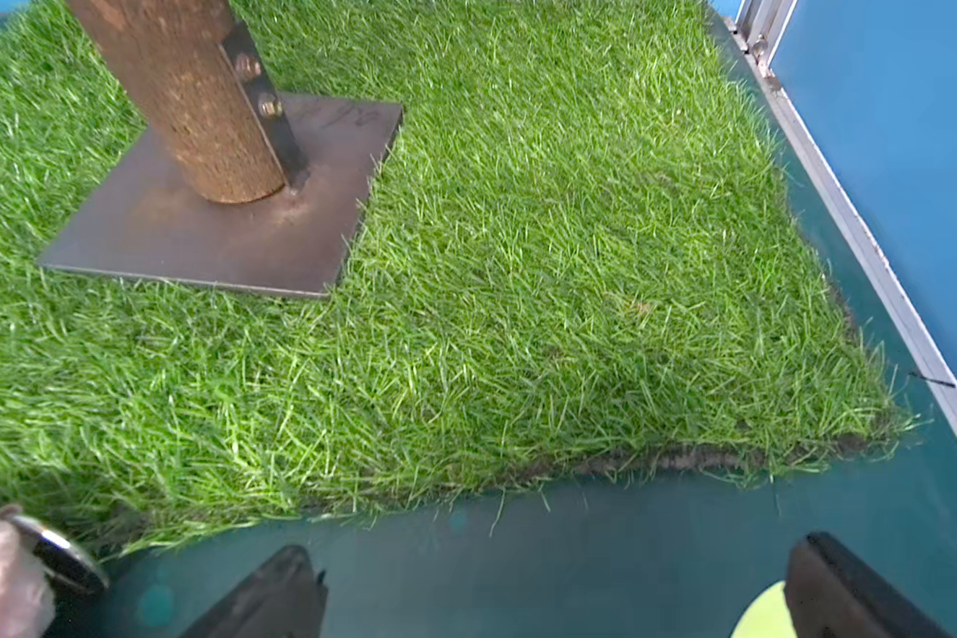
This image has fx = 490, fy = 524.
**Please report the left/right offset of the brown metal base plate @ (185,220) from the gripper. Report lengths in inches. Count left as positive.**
7.6

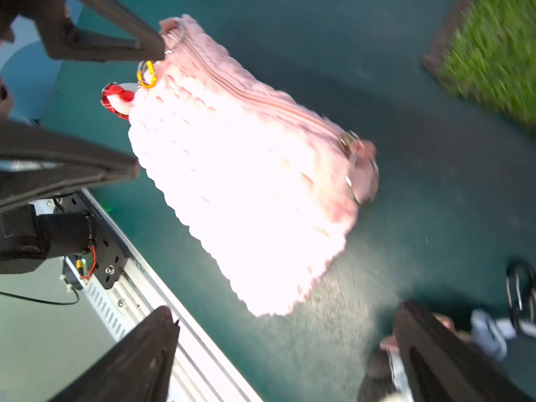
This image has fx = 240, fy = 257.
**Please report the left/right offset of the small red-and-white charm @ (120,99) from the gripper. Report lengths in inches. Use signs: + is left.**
7.9

